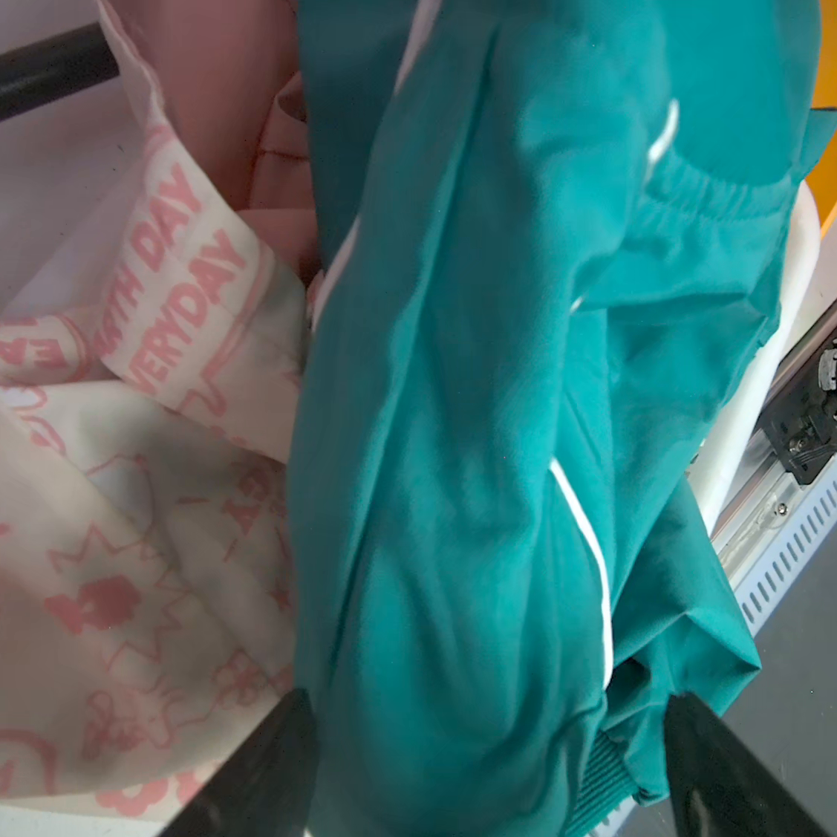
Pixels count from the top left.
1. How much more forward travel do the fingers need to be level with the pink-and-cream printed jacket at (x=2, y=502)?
Approx. 29 millimetres.
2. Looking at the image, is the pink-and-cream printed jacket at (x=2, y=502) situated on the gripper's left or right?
Left, no doubt.
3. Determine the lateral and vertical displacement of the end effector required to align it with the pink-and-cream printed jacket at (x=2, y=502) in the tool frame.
Go 105 millimetres to the left and 27 millimetres up.
